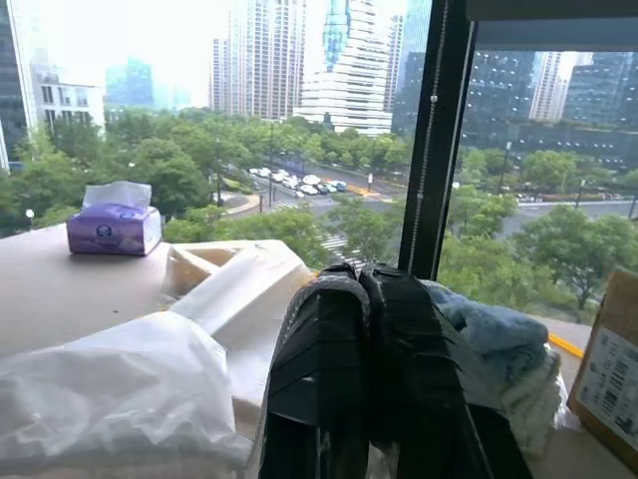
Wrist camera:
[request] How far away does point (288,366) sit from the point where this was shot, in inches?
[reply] 2.5 inches
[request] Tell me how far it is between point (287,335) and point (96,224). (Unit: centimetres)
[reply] 62.9 centimetres
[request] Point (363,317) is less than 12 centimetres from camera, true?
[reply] yes
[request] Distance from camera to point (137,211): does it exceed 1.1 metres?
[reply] no
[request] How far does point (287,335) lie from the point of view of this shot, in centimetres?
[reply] 7.3 centimetres
